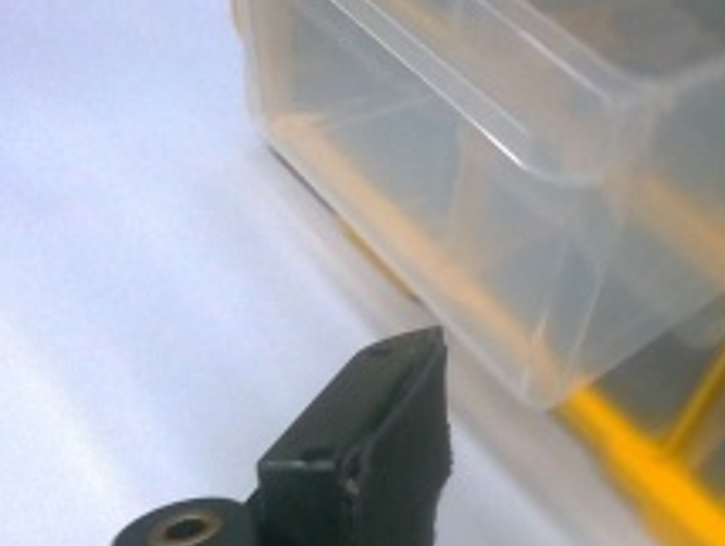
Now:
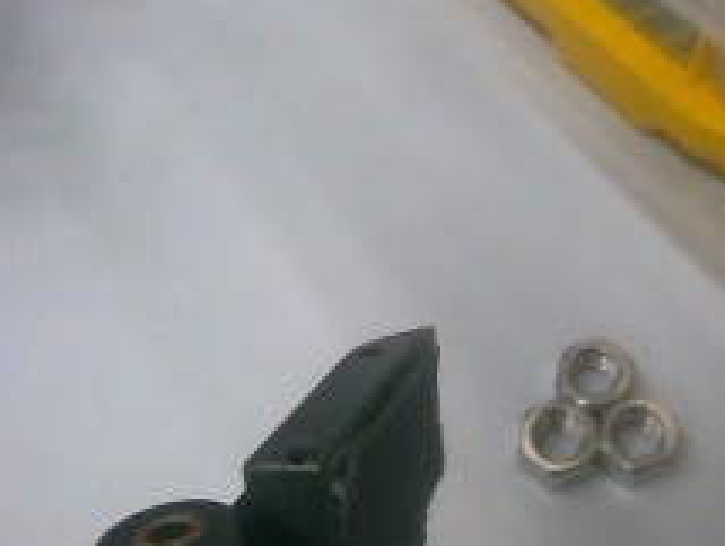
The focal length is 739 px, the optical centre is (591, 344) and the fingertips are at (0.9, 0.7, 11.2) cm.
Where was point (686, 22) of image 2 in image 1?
[439, 213]
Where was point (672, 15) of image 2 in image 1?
[429, 207]
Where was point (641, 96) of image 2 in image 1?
[407, 267]
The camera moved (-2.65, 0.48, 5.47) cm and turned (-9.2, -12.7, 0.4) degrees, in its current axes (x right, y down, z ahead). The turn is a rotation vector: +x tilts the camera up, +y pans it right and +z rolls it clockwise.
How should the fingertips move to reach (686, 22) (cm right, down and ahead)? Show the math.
Same point in image 1: (439, 213)
Lens distortion: small
With the camera's turn undone = (439, 213) rotated by (9.2, 12.7, -0.4) degrees = (601, 90)
Shift in x = 601 − 686 = -85 px
Pixels from centre = 601 − 591 = 10 px
Depth = (focal length × move right − pixels from centre × move ahead) / shift = (739 × (-2.65) − 10 × 5.47) / (-85) = (-1958.35 − 54.7) / (-85) = -2013.05 / (-85) = 23.7 cm
Right of the camera = (x − centre x) × depth / focal length = (686 − 591) × 23.7 / 739 = 3.0 cm
Down from the camera = (y − centre y) × depth / focal length = (22 − 344) × 23.7 / 739 = -10.3 cm
Offset = (right, down, depth) − fingertips = (3.0, -10.3, 23.7) − (0.9, 0.7, 11.2) = (2.1, -11.0, 12.5) cm
Is that point where the fingertips would close? no
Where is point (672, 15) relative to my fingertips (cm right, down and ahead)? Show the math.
Same point in image 1: (429, 207)
Lens distortion: small
With the camera's turn undone = (429, 207) rotated by (9.2, 12.7, -0.4) degrees = (591, 84)
Shift in x = 591 − 672 = -81 px
Pixels from centre = 591 − 591 = 0 px
Depth = (focal length × move right − pixels from centre × move ahead) / shift = (739 × (-2.65) − 0 × 5.47) / (-81) = (-1958.35 − 0) / (-81) = -1958.35 / (-81) = 24.2 cm
Right of the camera = (x − centre x) × depth / focal length = (672 − 591) × 24.2 / 739 = 2.7 cm
Down from the camera = (y − centre y) × depth / focal length = (15 − 344) × 24.2 / 739 = -10.8 cm
Offset = (right, down, depth) − fingertips = (2.7, -10.8, 24.2) − (0.9, 0.7, 11.2) = (1.8, -11.5, 13.0) cm
Is that point where the fingertips would close? no
